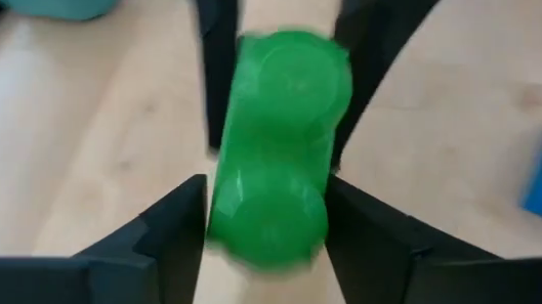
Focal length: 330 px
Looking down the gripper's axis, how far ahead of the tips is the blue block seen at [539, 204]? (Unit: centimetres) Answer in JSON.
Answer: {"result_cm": 6.2}
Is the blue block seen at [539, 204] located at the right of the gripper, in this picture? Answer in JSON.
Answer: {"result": true}
